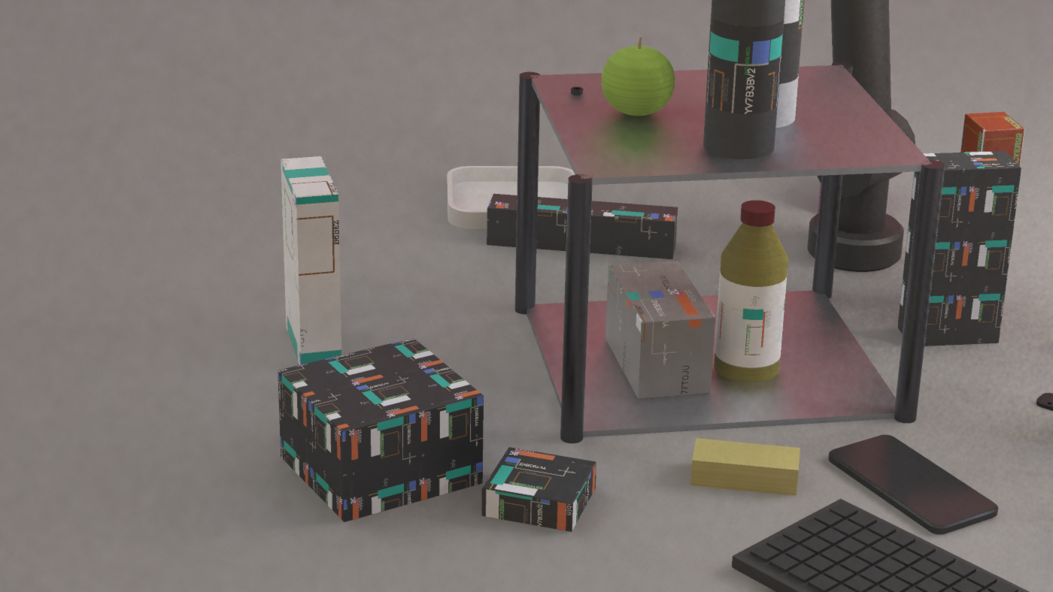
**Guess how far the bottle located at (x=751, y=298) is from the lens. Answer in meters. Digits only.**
1.83

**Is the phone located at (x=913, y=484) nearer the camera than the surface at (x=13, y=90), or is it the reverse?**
phone located at (x=913, y=484)

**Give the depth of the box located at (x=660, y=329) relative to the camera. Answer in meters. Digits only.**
1.81

